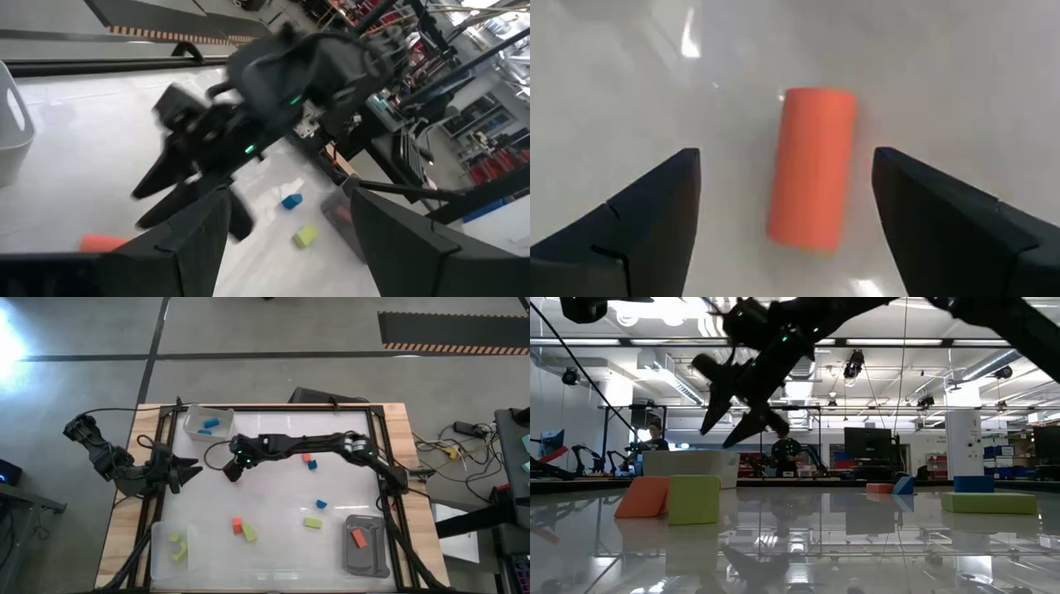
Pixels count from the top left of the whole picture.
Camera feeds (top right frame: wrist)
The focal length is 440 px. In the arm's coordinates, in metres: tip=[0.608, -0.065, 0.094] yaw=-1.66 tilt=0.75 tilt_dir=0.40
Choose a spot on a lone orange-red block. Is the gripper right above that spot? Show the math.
Lone orange-red block: pixel (813, 168)
Where the gripper would land: (864, 193)
Error right in the image ≈ -0.014 m
Error up in the image ≈ 0.009 m
Image right, in the arm's axes = (cos(yaw), sin(yaw)) = (cos(-1.66), sin(-1.66)) = (-0.089, -0.996)
Image up, in the arm's axes = (-sin(yaw), cos(yaw)) = (0.996, -0.089)
Move = error right × image right + error up × image up = -0.014 × (-0.089, -0.996) + 0.009 × (0.996, -0.089) = (0.010, 0.013) m
New position = tip + move = (0.608, -0.065) + (0.010, 0.013) = (0.618, -0.052) m
Length of the move = √(0.010² + 0.013²) = 0.016 m
Lined up (within 0.02 m)? 0.016 < 0.02, so yes
